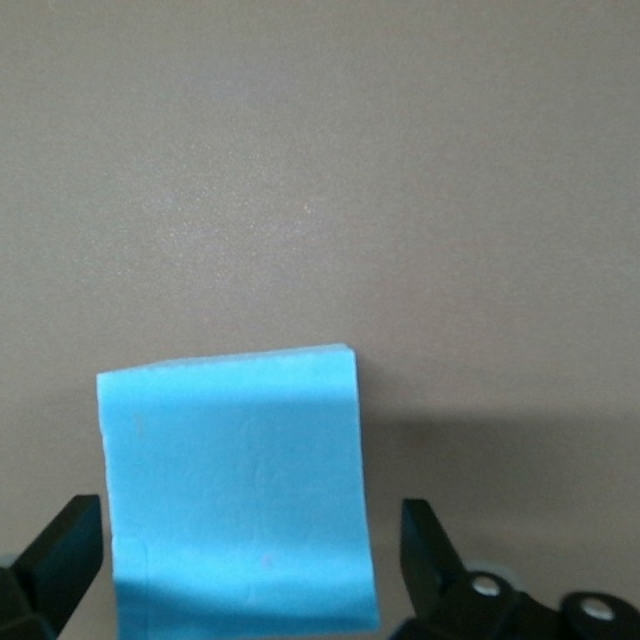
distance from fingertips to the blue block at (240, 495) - 2 inches
